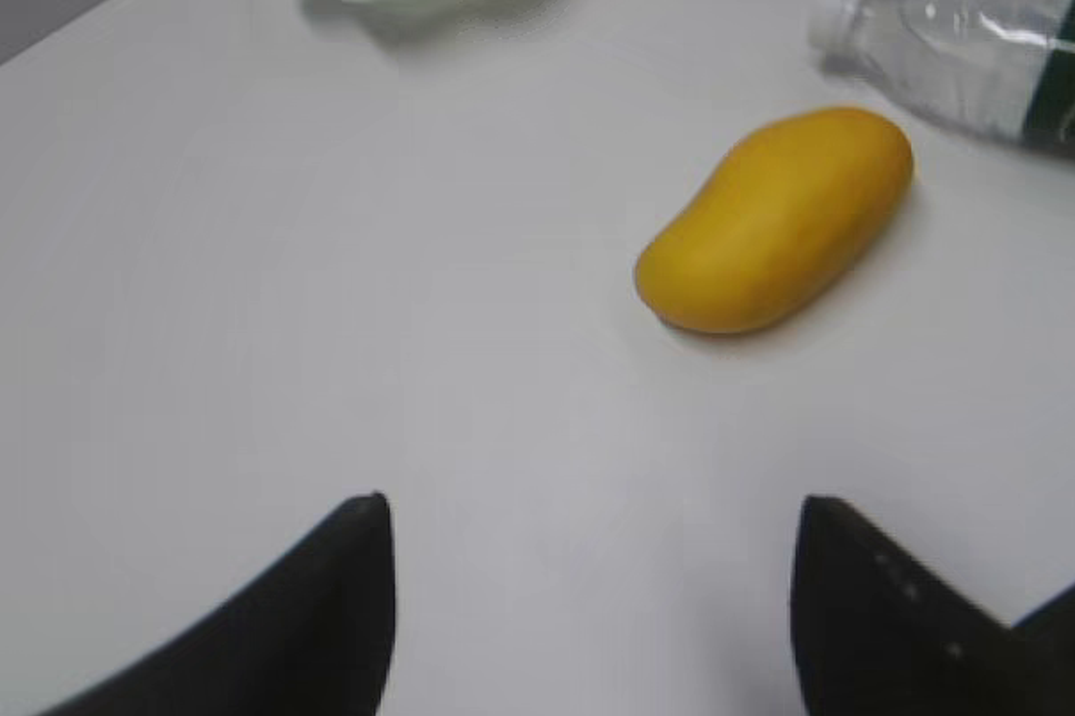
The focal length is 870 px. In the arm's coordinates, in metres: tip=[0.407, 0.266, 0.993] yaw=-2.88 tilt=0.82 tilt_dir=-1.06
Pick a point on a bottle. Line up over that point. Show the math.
Bottle: at (1015, 61)
Where the gripper would land: (735, 658)
Gap right in the picture ~ 0.122 m
Gap up in the picture ~ 0.211 m
Picture right, in the arm's axes = (cos(yaw), sin(yaw)) = (cos(-2.88), sin(-2.88)) = (-0.966, -0.259)
Picture up, in the arm's axes = (-sin(yaw), cos(yaw)) = (0.259, -0.966)
Move = gap right * picture right + gap up * picture up = 0.122 * (-0.966, -0.259) + 0.211 * (0.259, -0.966) = (-0.063, -0.235) m
New position = tip + move = (0.407, 0.266) + (-0.063, -0.235) = (0.344, 0.031) m
Length of the move = sqrt((-0.063)**2 + (-0.235)**2) = 0.243 m
Lined up before moving (within 0.02 m)? 0.243 >= 0.02, so no
